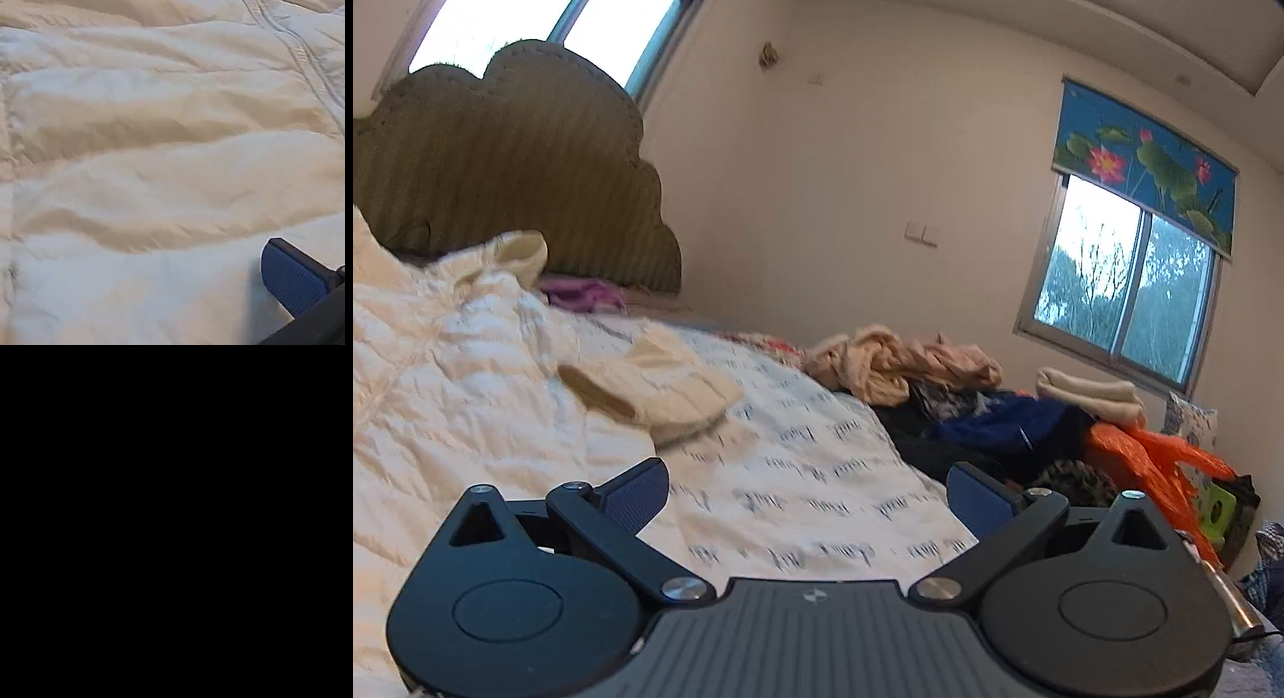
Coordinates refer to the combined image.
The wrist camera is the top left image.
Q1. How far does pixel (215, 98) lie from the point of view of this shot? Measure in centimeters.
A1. 21.4 centimeters

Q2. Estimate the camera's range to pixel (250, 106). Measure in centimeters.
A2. 21.4 centimeters

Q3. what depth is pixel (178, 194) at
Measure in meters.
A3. 0.181 meters

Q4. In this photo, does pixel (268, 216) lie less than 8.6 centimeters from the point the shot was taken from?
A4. No

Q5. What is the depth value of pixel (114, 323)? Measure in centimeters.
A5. 14.7 centimeters

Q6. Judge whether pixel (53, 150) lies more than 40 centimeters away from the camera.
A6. No

